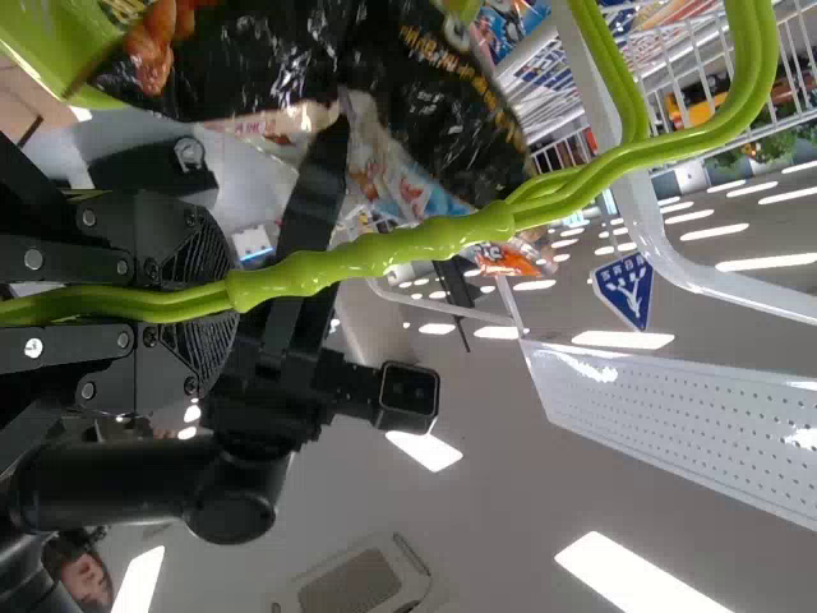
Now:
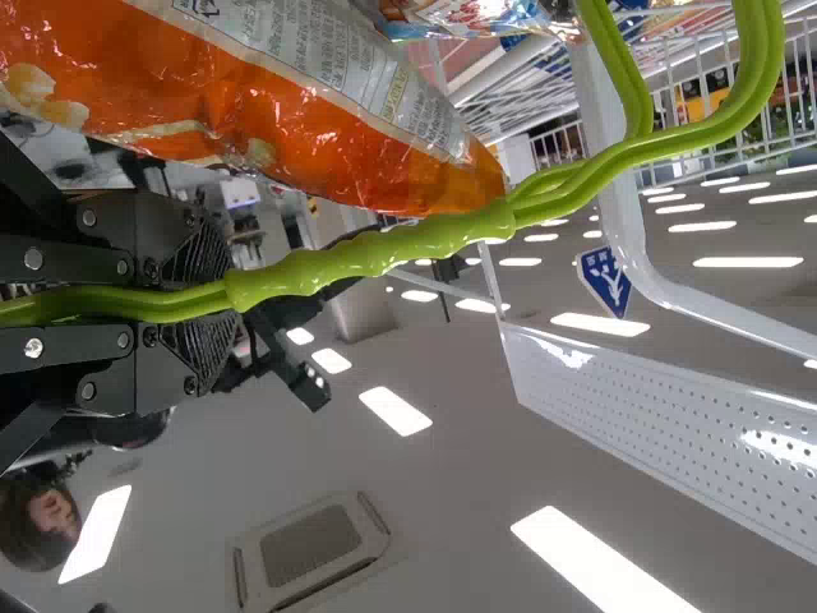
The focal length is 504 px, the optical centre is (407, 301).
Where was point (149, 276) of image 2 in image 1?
on the gripper
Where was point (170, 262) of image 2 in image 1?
on the gripper
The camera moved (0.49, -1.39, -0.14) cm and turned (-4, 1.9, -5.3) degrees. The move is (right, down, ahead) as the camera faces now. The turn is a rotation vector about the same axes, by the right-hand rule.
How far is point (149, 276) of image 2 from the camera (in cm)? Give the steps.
In image 1: it moves with the camera, so can't triangulate
Depth ≈ 14.7 cm
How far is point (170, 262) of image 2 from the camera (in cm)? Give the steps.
In image 1: it moves with the camera, so can't triangulate
Depth ≈ 15.5 cm
